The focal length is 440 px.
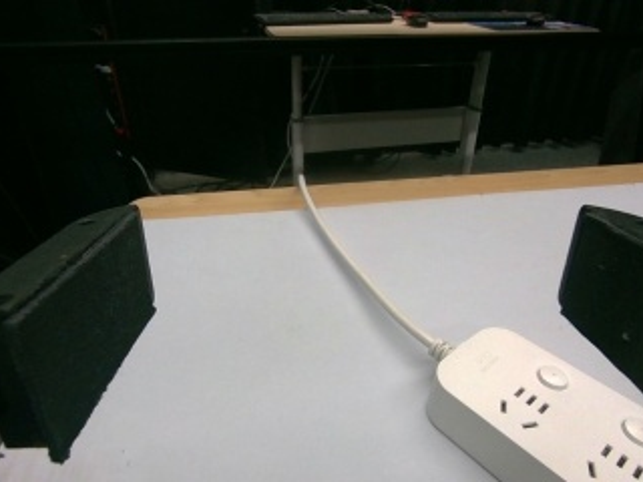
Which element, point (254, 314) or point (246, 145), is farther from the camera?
point (246, 145)

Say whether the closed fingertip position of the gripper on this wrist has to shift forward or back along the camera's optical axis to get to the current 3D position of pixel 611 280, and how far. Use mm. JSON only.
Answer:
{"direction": "back", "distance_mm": 27}

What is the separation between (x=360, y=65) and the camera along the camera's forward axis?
2.130 m

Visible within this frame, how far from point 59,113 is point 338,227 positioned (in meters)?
1.198

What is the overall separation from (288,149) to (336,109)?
1.133 ft

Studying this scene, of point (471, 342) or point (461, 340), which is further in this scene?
point (461, 340)

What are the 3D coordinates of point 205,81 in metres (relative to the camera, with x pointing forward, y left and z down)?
(1.903, 0.504, -0.698)

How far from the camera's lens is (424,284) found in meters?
0.359

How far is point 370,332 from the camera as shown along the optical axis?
1.016 feet

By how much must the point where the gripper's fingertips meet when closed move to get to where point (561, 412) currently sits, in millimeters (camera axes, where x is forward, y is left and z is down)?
(103, -109, 83)

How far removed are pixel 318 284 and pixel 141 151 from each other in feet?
6.480

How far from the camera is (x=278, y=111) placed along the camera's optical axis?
202.9cm

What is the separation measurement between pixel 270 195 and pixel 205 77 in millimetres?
1578

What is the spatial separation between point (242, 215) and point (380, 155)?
83.40 inches

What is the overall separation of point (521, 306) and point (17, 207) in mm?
1417

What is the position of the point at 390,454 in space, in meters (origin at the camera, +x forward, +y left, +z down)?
(0.229, -0.037, 0.113)

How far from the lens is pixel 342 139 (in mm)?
1930

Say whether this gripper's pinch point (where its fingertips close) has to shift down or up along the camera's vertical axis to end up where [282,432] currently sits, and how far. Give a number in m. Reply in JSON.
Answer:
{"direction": "down", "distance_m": 0.104}

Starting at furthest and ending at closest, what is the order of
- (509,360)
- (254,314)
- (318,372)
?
(254,314) > (318,372) > (509,360)

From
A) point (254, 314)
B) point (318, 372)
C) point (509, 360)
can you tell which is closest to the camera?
point (509, 360)

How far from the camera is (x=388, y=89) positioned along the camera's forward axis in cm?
220.2

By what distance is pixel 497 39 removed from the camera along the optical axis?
3.982 feet

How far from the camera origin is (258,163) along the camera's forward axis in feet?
6.863

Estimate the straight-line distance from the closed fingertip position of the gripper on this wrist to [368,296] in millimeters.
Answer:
239

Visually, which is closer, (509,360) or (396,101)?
(509,360)

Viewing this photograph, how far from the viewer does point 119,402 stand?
0.257 metres

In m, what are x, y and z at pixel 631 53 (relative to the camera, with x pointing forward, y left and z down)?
(1.477, -1.064, -0.644)
